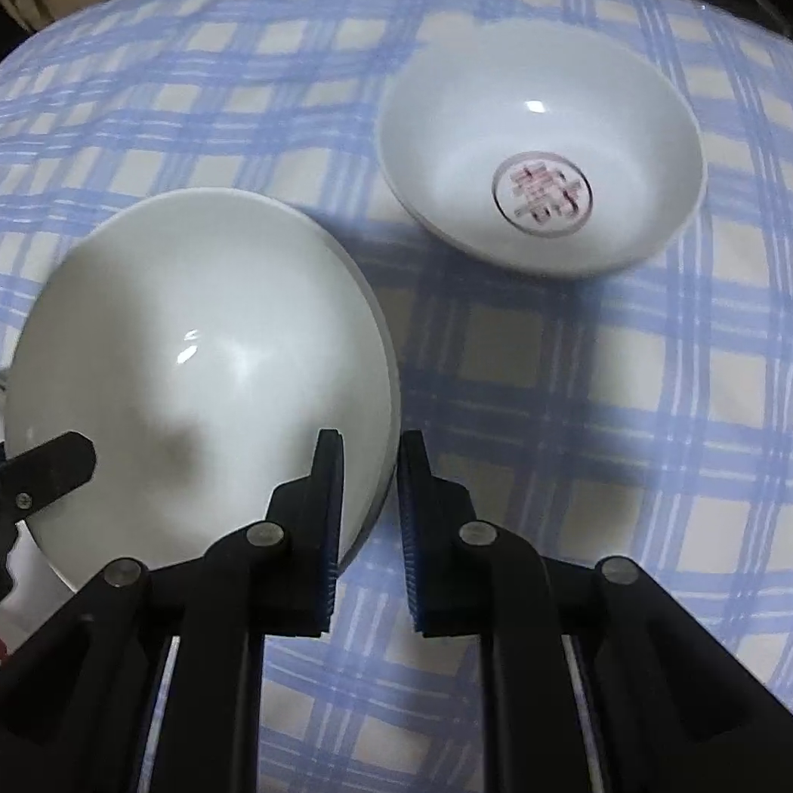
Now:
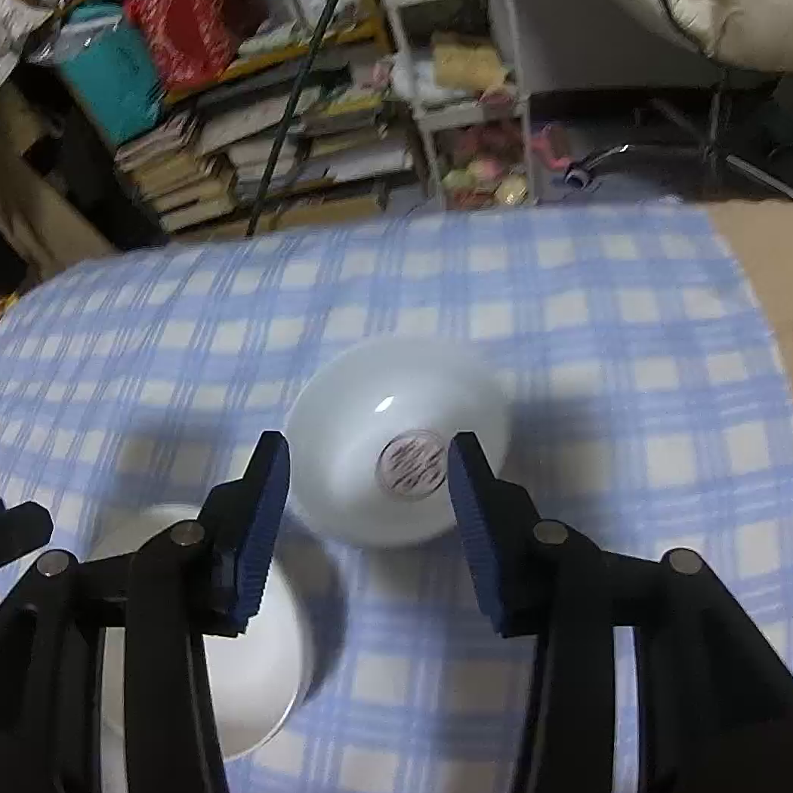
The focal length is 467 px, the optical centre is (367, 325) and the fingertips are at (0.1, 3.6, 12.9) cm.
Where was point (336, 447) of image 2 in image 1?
[440, 151]
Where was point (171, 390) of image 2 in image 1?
[195, 93]
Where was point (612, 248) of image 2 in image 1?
[749, 50]
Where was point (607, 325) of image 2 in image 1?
[754, 113]
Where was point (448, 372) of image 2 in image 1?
[605, 83]
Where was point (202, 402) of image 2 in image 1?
[237, 104]
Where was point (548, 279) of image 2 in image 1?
[685, 48]
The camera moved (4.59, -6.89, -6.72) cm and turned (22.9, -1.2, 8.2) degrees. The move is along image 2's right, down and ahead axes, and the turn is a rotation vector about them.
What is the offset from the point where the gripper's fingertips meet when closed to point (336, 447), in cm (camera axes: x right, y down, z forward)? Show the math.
Match in image 1: (440, 151)
Lens distortion: too large to triangulate
Depth ≈ 26.0 cm
Right of the camera ≈ -1.8 cm
Down from the camera ≈ 7.0 cm
Offset = (right, down, depth) - fingertips = (-1.8, 7.0, 26.0) - (0.1, 3.6, 12.9) = (-1.9, 3.4, 13.1) cm
Would closing now pinch that exact spot? no
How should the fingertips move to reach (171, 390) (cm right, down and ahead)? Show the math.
Match in image 1: (195, 93)
Lens distortion: too large to triangulate
Depth ≈ 33.9 cm
Right of the camera ≈ -15.4 cm
Down from the camera ≈ 5.1 cm
Offset = (right, down, depth) - fingertips = (-15.4, 5.1, 33.9) - (0.1, 3.6, 12.9) = (-15.5, 1.5, 21.0) cm
Would closing now pinch that exact spot? no
